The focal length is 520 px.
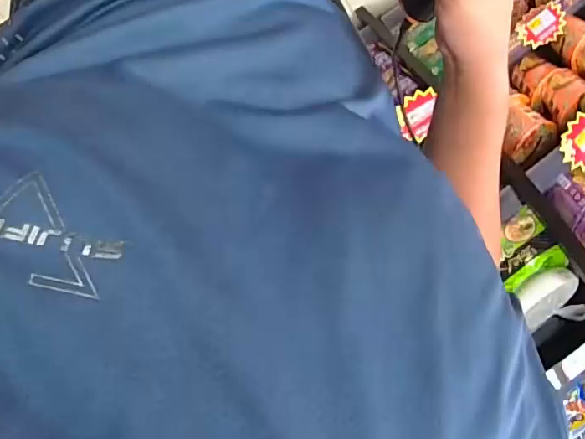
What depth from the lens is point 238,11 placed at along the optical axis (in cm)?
28.0

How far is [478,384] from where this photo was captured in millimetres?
209

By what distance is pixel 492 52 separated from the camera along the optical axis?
1.068 feet

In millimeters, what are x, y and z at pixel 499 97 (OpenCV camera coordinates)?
(156, -81, 352)

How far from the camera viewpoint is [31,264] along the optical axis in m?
0.16

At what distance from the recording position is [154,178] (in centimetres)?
20.0

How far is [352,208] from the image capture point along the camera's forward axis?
23.2 centimetres

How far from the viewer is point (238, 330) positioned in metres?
0.18

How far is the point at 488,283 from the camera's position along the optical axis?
0.25 meters

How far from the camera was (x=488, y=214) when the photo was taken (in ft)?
1.36

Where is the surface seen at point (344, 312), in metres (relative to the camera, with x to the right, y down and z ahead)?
(0.021, 0.037, 0.199)
